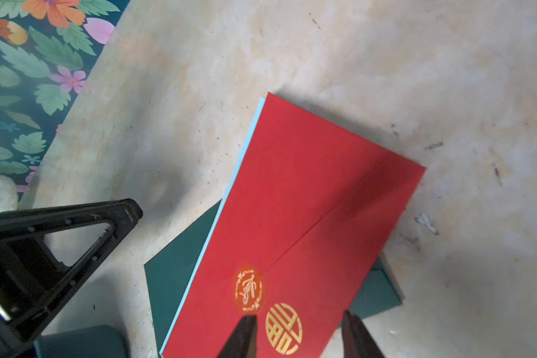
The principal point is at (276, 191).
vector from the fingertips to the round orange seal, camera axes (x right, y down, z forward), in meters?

(-0.027, 0.007, 0.070)

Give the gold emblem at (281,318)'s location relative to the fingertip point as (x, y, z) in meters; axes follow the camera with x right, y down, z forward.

(-0.005, 0.022, 0.054)

